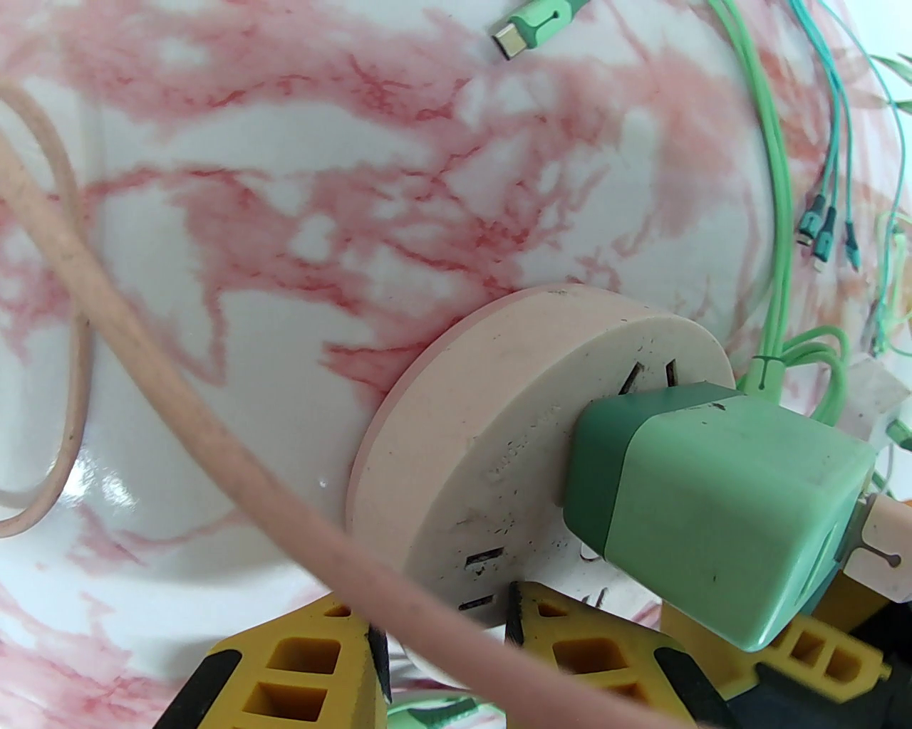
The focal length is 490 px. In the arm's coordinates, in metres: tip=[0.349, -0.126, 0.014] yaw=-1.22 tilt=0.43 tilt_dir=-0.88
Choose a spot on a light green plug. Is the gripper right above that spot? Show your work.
Light green plug: pixel (727, 512)
Spot straight below the gripper: (418, 588)
Offset right in the picture ~ 0.028 m
Offset up in the picture ~ 0.037 m
Picture right, in the arm's axes = (cos(yaw), sin(yaw)) = (cos(-1.22), sin(-1.22)) = (0.344, -0.939)
Picture up, in the arm's axes = (-sin(yaw), cos(yaw)) = (0.939, 0.344)
Move = offset right * picture right + offset up * picture up = 0.028 * (0.344, -0.939) + 0.037 * (0.939, 0.344) = (0.044, -0.014) m
New position = tip + move = (0.349, -0.126) + (0.044, -0.014) = (0.393, -0.140) m
Length of the move = sqrt(0.044**2 + (-0.014)**2) = 0.046 m
Lined up (within 0.02 m)? 0.046 >= 0.02, so no
